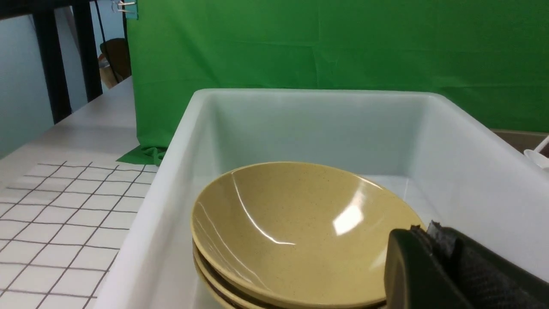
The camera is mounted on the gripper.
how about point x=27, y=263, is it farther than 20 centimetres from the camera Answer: yep
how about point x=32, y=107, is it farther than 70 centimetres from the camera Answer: yep
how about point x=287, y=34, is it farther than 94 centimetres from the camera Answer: nope
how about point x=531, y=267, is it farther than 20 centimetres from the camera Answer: yep
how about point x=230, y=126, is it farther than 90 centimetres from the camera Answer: nope
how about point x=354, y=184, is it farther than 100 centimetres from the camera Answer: nope
